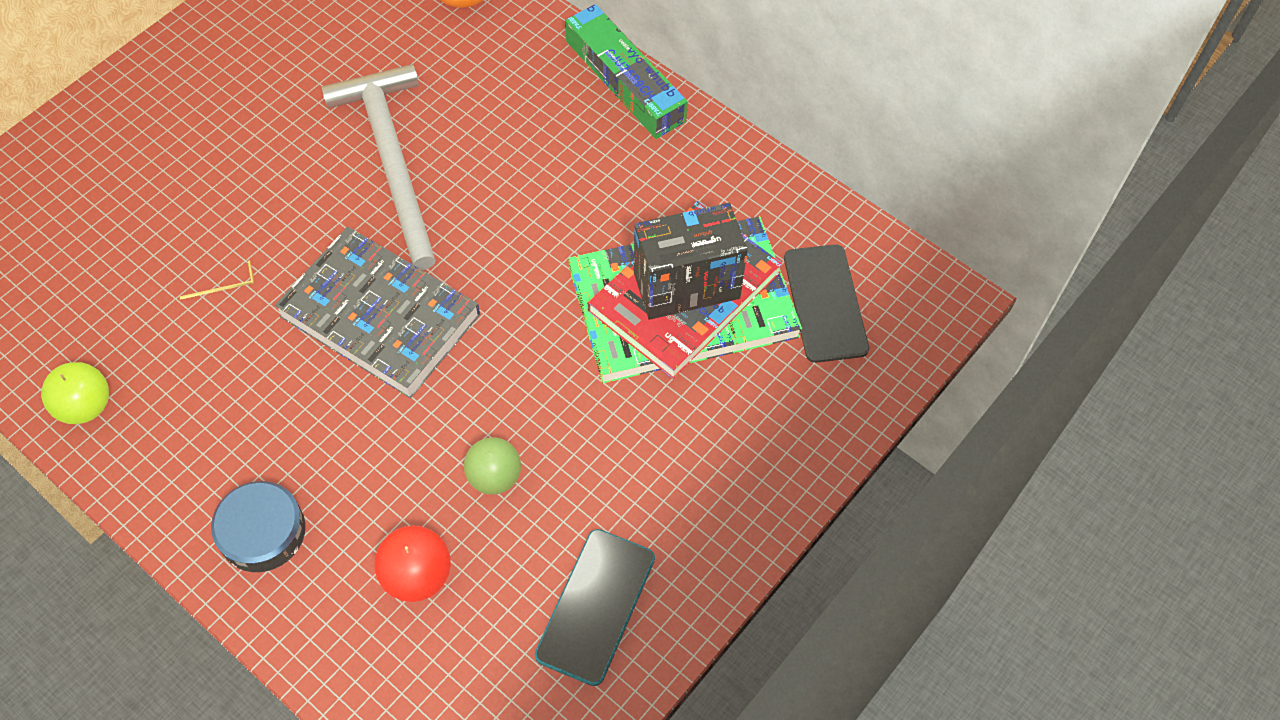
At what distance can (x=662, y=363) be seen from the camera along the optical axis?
1.372 m

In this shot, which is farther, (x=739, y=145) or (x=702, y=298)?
(x=739, y=145)

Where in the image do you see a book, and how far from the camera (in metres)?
[378, 311], 1.403 metres

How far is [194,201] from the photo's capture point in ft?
4.913

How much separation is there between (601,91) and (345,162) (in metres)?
0.312

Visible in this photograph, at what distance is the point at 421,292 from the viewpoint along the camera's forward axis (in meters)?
1.415

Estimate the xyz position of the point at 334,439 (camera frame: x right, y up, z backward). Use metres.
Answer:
(-0.313, -0.082, -1.359)

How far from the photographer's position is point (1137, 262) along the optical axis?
83.5cm

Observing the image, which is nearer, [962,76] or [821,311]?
[821,311]

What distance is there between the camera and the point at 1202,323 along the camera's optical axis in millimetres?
2423

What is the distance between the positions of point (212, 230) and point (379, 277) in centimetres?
21.3

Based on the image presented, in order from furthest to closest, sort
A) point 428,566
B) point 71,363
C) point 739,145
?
1. point 739,145
2. point 71,363
3. point 428,566

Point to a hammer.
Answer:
(389, 148)

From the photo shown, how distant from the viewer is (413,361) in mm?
1375

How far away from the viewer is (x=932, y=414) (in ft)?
7.012

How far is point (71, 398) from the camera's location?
1319 millimetres

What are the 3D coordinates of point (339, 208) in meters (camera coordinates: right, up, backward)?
(-0.339, 0.171, -1.495)

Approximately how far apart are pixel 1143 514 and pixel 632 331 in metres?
1.253

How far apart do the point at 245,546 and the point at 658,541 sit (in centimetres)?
39.8
